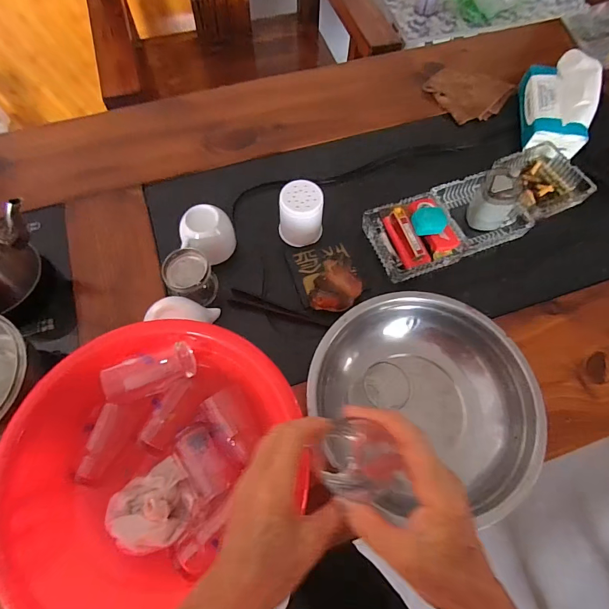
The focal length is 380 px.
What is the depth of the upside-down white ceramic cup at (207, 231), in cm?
55.9
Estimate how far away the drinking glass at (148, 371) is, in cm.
44.9
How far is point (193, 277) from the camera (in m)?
0.503
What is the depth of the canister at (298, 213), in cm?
57.9
